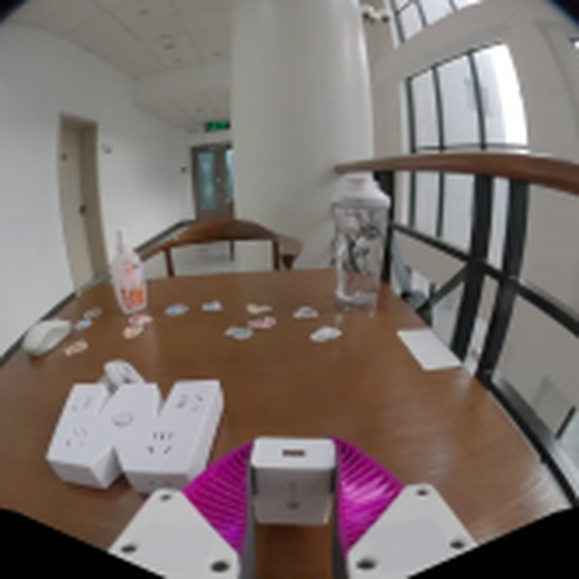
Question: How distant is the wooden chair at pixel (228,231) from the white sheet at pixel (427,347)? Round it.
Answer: 94 centimeters

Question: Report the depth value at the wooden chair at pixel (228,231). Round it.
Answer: 116 centimeters

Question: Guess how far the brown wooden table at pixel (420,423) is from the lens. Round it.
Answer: 24 centimeters

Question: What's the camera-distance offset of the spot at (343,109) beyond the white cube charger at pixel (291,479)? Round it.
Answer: 125 centimeters

